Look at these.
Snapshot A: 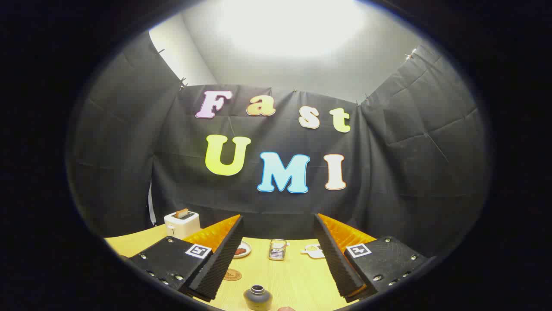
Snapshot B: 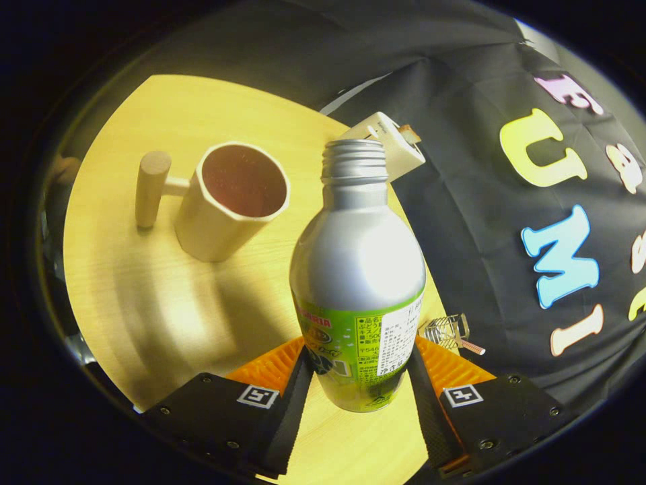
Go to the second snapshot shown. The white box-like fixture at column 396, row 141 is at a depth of 440 millimetres.
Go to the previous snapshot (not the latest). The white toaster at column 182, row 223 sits 465 millimetres from the camera.
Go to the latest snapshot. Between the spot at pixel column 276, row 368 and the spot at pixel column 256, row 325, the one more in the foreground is the spot at pixel column 276, row 368.
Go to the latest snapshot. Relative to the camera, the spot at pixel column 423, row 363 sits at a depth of 93 millimetres.
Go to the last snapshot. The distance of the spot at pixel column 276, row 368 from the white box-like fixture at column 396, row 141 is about 522 millimetres.
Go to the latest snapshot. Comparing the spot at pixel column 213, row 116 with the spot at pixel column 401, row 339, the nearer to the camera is the spot at pixel column 401, row 339.
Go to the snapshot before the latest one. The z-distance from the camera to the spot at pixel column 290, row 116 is 1019 millimetres.
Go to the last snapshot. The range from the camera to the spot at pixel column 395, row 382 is 106 millimetres.
